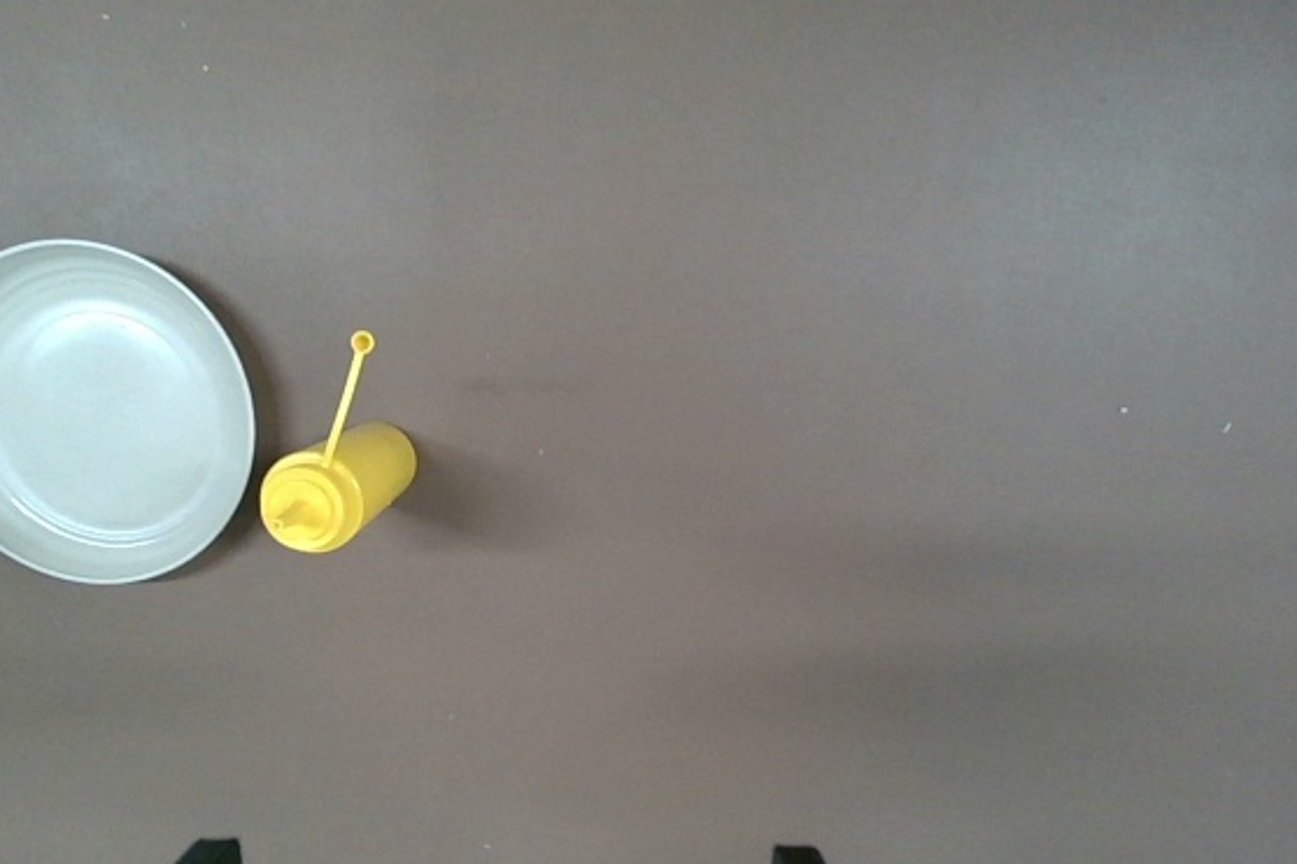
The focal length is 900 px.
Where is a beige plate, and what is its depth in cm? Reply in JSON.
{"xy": [82, 408], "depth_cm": 53.6}
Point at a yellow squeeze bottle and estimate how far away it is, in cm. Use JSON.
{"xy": [341, 487], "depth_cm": 40.4}
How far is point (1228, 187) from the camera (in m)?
0.51
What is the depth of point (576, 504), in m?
0.55
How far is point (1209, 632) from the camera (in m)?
0.57
